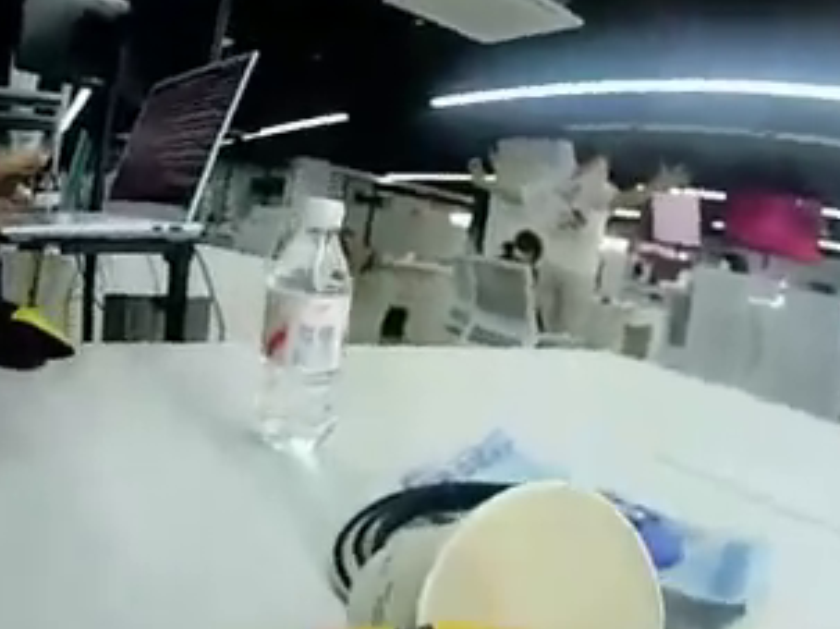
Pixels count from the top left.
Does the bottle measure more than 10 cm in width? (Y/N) N
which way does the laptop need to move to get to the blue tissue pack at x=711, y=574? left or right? right
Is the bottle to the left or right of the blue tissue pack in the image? left
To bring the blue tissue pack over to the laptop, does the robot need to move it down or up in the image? up
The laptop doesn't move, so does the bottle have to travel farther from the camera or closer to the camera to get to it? farther
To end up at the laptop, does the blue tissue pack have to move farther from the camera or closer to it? farther
